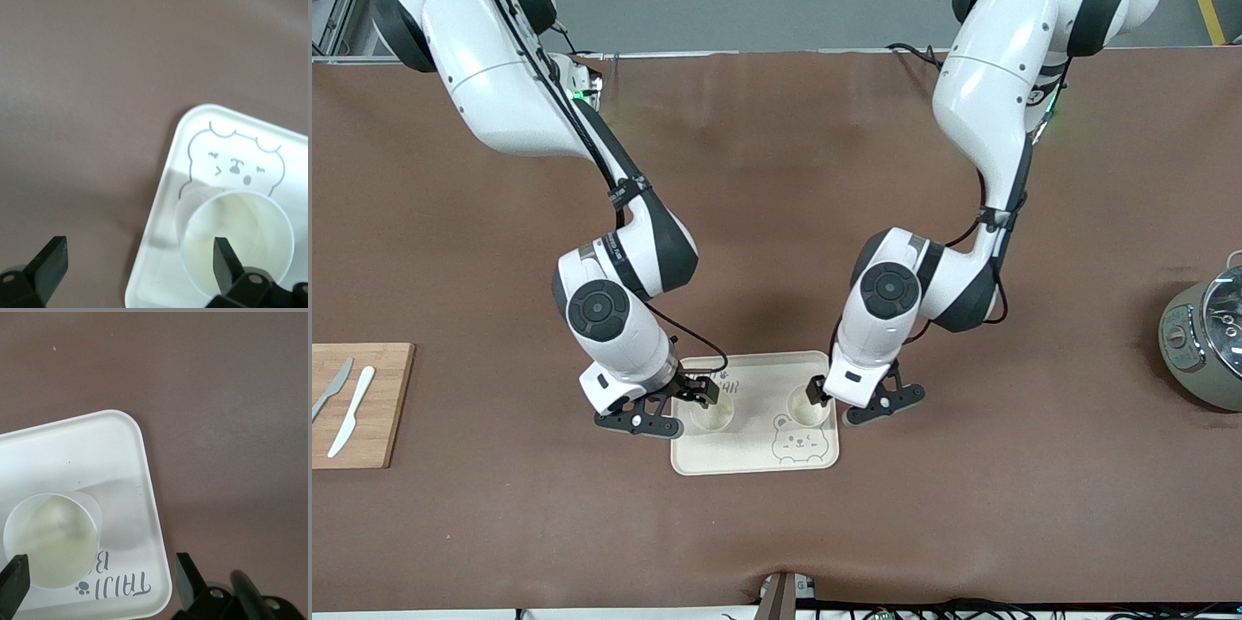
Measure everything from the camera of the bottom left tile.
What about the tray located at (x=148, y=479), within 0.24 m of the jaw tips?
Yes.
